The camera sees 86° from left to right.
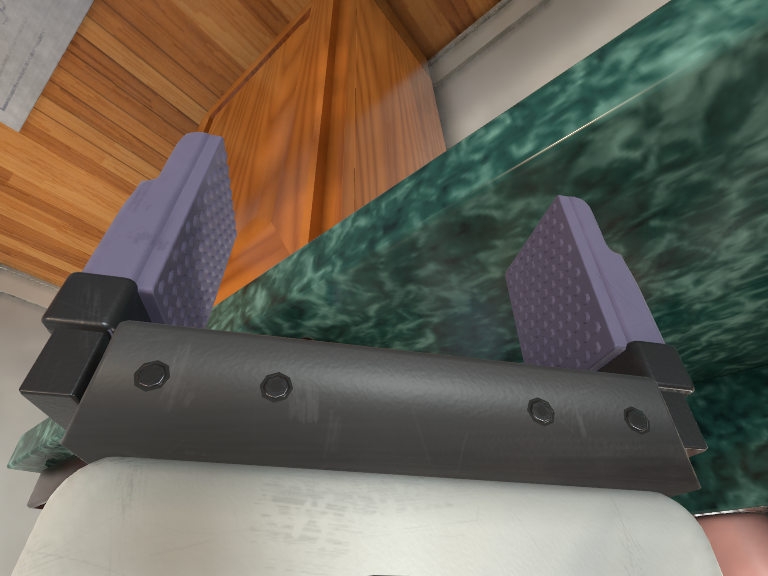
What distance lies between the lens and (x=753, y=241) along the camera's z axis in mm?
229

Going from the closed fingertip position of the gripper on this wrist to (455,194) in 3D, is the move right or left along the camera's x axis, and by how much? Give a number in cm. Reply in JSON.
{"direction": "right", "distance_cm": 3.4}

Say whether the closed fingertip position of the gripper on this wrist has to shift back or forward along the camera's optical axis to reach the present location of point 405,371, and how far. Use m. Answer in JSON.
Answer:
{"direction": "back", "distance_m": 0.062}

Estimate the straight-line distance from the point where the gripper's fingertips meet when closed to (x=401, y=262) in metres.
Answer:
0.104

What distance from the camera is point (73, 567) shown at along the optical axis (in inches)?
1.76

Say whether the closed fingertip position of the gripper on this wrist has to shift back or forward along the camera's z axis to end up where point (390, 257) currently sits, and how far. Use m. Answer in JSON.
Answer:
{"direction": "forward", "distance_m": 0.100}

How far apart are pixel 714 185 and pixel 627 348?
0.531 ft

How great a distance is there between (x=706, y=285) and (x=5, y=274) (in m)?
2.139

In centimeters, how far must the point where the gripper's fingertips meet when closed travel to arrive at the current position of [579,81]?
12.3

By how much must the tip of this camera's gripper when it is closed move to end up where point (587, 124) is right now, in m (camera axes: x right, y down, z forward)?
(0.083, -0.045, 0.040)

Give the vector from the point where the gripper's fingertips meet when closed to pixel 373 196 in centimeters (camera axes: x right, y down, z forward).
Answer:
(-1.3, -7.8, 32.3)

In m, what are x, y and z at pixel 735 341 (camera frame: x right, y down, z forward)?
(0.278, 0.042, 0.324)

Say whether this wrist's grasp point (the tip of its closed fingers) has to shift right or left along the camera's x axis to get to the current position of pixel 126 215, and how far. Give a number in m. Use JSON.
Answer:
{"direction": "left", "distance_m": 0.054}

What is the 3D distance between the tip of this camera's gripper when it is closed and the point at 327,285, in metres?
0.125

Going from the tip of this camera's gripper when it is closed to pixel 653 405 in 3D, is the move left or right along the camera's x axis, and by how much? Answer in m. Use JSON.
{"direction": "right", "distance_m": 0.047}

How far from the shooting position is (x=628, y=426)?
0.070 m

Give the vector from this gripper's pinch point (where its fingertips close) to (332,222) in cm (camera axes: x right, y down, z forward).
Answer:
(-4.9, -3.9, 25.5)

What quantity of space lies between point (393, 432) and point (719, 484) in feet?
1.387

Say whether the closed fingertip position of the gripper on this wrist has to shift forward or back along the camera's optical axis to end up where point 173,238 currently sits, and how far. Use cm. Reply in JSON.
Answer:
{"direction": "back", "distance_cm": 4.5}

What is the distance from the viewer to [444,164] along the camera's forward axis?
219 millimetres
